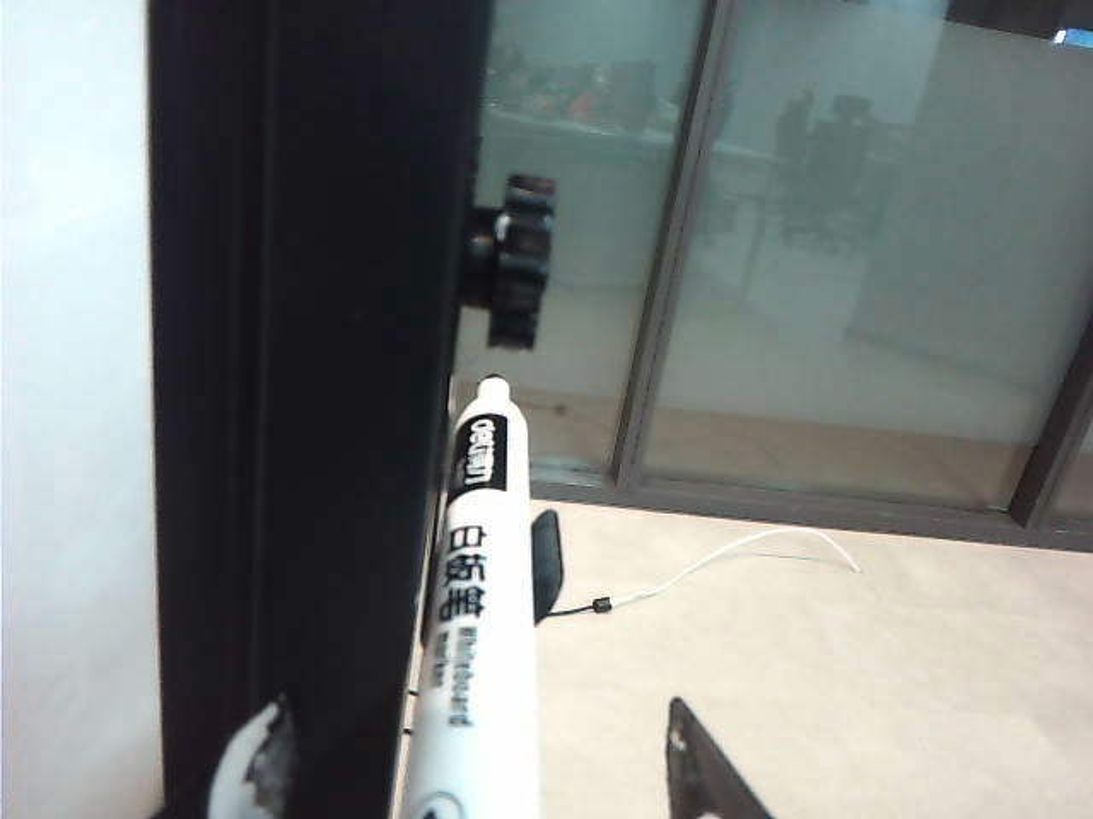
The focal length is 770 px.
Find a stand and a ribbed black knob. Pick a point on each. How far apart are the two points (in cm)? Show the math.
Stand: at (316, 412), depth ≈ 9.0 cm
Ribbed black knob: at (513, 258), depth ≈ 9.0 cm
Difference across the image ≈ 2.9 cm
Depth difference = 9.0 - 9.0 = 0.0 cm
Total distance = √(difference across the image² + depth difference²) = √(2.9² + 0.0²) = 2.9 cm
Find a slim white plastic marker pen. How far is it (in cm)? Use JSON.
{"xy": [482, 598], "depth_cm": 10.1}
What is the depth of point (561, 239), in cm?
133.9
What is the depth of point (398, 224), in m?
0.084
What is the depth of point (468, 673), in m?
0.090
